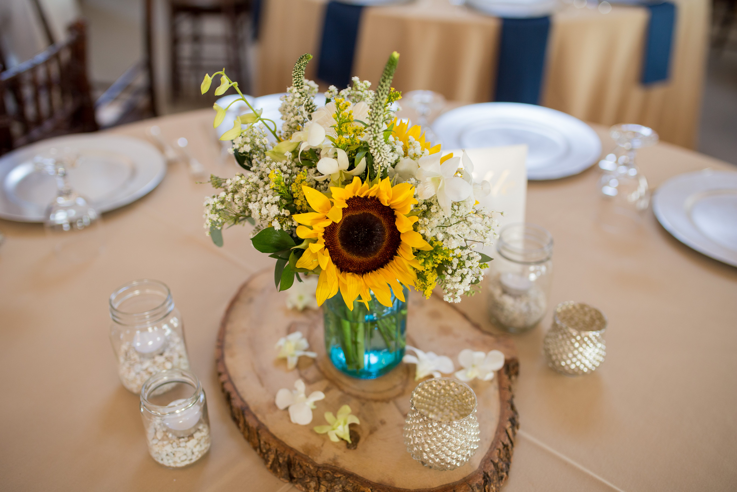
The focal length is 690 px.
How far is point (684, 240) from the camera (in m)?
1.05
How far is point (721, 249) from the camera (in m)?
1.04
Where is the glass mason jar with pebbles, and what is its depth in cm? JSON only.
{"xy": [145, 333], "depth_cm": 82.2}
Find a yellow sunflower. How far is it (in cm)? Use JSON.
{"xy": [361, 240], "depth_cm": 65.5}
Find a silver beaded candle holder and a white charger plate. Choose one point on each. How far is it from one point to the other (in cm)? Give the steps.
Silver beaded candle holder: at (442, 424), depth ≈ 67.9 cm
White charger plate: at (527, 127), depth ≈ 136.5 cm
Gap across the image ≈ 47.5 cm
Depth gap = 136.5 - 67.9 = 68.6 cm
Straight-line distance = sqrt(gap across the image^2 + depth gap^2) = sqrt(47.5^2 + 68.6^2) = 83.4 cm
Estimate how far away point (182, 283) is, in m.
0.99
